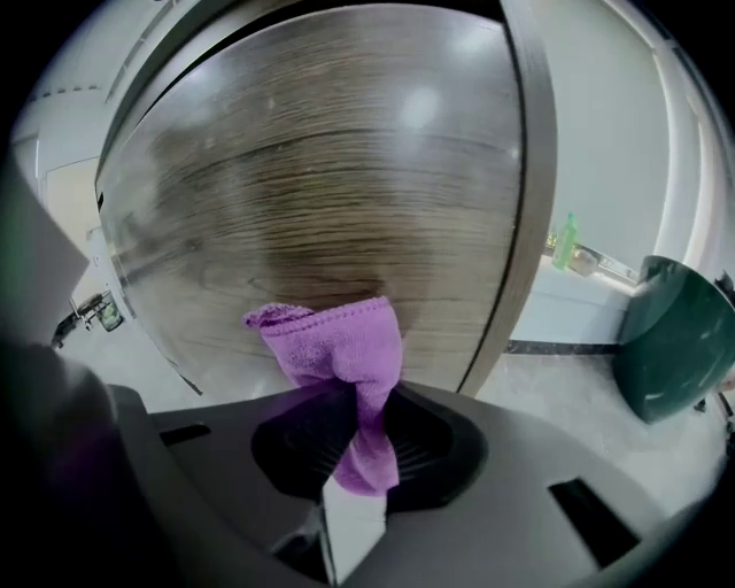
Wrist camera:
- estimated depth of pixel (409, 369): 12 cm
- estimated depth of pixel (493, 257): 8 cm
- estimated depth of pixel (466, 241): 7 cm
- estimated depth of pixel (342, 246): 8 cm
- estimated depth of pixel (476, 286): 8 cm
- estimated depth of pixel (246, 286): 9 cm
